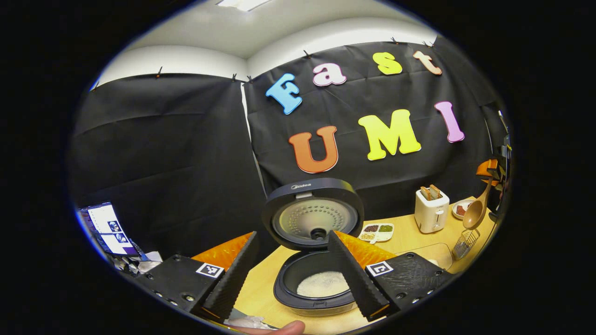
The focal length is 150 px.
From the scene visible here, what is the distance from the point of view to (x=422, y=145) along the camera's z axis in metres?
0.565

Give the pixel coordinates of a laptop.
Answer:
(109, 223)

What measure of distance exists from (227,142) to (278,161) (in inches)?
14.62

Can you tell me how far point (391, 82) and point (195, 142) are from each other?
1240 millimetres

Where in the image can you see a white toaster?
(431, 211)

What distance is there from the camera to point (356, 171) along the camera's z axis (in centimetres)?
74.9

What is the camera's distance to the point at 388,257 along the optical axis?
0.076 metres

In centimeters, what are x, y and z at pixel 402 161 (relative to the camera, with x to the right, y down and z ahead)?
(54.7, -4.2, 62.7)

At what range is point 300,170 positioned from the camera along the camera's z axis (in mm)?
937

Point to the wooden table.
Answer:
[261, 289]

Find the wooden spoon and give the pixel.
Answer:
(475,214)

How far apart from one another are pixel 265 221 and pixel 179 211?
626 mm

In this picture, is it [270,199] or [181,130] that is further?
[181,130]

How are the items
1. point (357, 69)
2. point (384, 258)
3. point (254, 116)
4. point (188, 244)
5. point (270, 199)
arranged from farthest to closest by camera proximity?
1. point (254, 116)
2. point (357, 69)
3. point (188, 244)
4. point (270, 199)
5. point (384, 258)

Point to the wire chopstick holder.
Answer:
[465, 242]

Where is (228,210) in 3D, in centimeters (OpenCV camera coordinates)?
(-41.5, 28.8, 80.5)

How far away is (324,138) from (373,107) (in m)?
0.368

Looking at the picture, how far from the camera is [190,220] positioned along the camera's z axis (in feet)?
1.991

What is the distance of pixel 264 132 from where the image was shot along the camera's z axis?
1013 millimetres

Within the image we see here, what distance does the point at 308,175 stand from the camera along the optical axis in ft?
2.978

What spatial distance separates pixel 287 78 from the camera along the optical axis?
91.6cm

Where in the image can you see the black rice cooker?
[316,302]

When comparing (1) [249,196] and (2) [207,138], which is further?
(1) [249,196]
